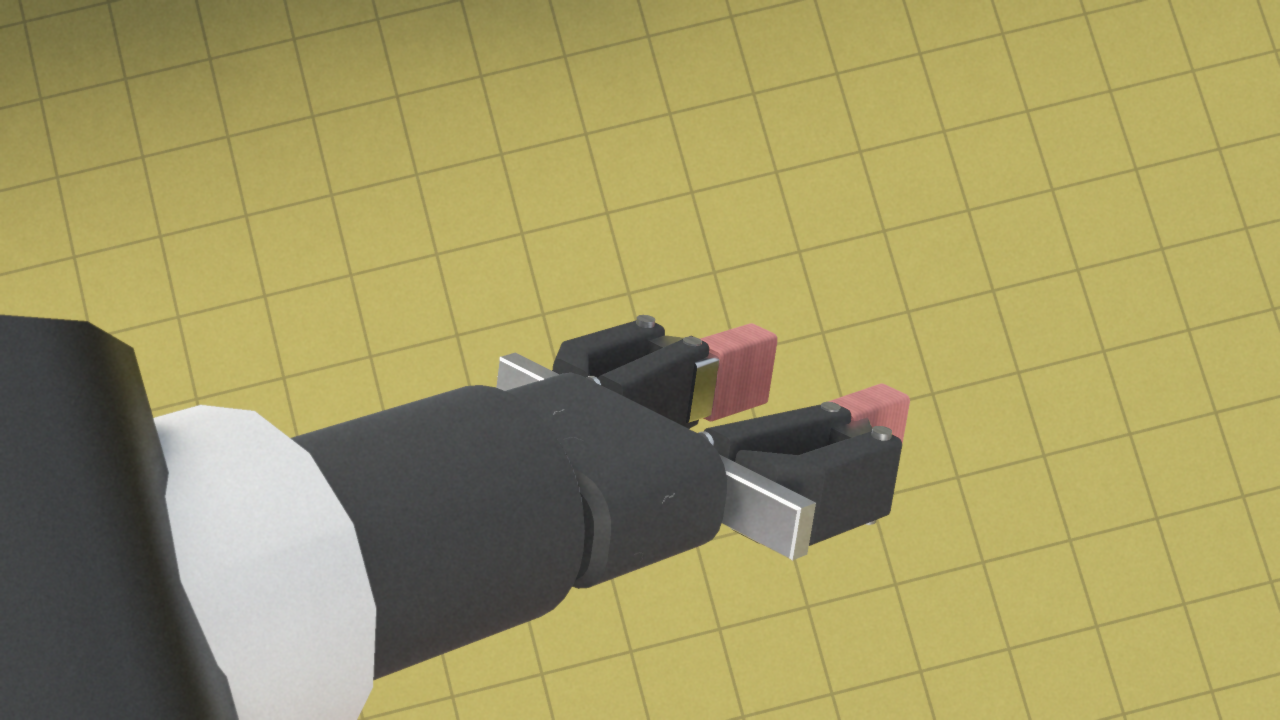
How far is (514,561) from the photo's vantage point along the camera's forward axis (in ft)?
1.983

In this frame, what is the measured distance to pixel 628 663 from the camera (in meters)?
0.887

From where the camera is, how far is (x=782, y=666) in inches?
34.91

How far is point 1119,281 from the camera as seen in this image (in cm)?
92.2

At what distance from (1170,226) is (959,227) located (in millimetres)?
65

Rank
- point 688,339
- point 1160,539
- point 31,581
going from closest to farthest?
point 31,581, point 688,339, point 1160,539

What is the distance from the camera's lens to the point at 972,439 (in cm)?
90.7

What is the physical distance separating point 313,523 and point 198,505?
2.3 centimetres

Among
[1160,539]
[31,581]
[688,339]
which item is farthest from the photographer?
[1160,539]

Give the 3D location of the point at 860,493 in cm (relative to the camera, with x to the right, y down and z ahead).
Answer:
(4.9, 3.0, 66.4)

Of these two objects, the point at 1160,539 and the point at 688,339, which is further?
the point at 1160,539

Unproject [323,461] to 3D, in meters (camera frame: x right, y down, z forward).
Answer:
(-0.062, 0.020, 0.584)

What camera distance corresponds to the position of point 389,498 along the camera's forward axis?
0.584 m

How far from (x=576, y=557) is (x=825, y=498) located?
6.5 cm

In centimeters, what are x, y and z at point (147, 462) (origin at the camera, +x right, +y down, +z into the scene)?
(-8.9, 1.8, 53.9)

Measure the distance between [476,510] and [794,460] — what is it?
8.6 centimetres

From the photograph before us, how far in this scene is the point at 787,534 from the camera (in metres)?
0.641

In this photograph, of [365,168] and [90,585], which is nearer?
[90,585]

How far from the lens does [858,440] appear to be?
0.665m

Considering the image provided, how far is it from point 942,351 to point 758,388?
0.677 feet

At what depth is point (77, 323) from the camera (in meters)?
0.534

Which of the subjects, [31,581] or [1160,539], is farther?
[1160,539]
